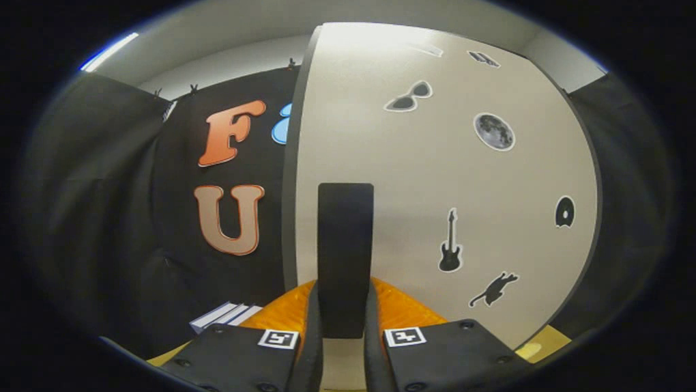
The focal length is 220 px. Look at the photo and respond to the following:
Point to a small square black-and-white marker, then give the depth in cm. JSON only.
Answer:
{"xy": [406, 337], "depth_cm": 6.7}

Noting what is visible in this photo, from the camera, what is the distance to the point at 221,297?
71.1 cm

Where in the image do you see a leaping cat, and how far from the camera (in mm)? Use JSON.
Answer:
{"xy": [493, 289], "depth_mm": 173}

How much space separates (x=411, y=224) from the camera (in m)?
0.181

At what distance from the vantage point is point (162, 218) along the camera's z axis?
29.29 inches

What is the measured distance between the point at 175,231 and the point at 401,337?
1.022 metres

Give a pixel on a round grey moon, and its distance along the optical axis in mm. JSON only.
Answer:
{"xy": [494, 132], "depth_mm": 182}

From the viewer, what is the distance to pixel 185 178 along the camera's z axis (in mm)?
775

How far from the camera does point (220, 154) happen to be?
0.764 meters

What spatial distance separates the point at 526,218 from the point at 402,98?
0.608 feet

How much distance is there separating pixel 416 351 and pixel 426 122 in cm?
19.6

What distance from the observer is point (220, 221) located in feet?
2.407

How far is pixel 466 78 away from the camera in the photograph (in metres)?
0.190

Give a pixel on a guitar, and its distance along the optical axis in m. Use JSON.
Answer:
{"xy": [450, 242], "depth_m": 0.178}

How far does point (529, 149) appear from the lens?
0.176 meters

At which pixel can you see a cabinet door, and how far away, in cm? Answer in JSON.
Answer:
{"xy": [447, 176], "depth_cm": 18.2}

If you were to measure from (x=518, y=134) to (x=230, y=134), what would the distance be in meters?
0.895

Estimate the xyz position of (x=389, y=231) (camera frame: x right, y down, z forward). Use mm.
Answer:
(34, 33, 180)

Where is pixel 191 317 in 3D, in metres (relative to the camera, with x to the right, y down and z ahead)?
(-0.687, 0.603, 0.650)

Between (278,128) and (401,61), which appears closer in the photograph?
(401,61)

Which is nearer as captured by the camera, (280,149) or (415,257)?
(415,257)
